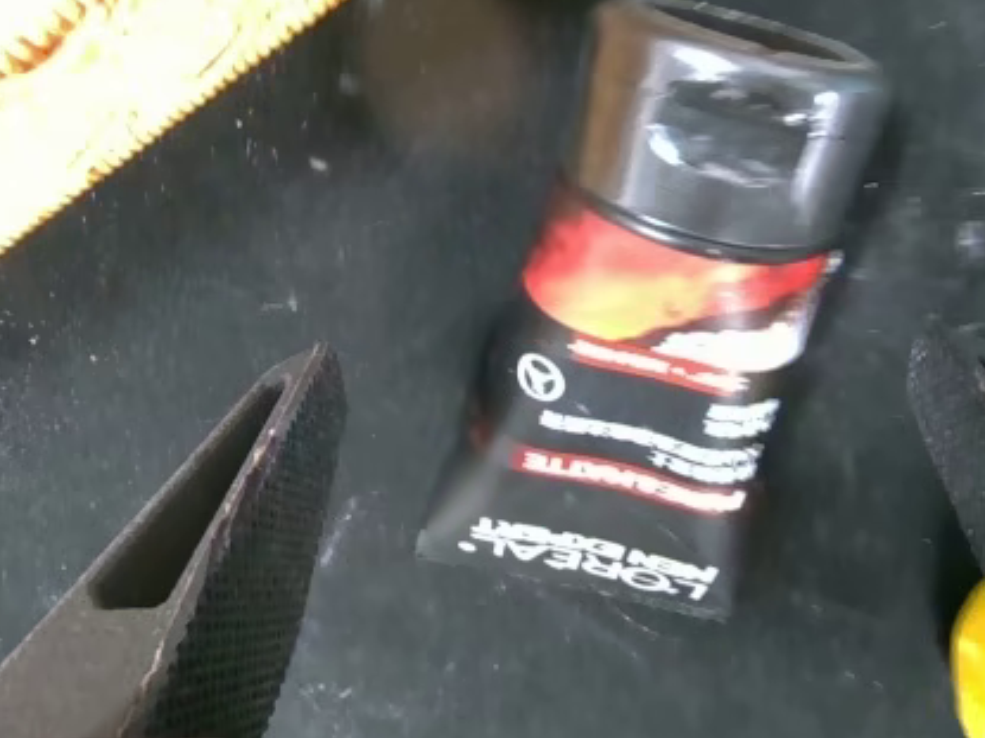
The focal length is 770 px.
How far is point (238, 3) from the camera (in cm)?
12.8
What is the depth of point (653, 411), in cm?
13.6
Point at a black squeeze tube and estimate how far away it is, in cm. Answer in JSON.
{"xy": [651, 335], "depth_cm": 12.5}
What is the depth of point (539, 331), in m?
0.133
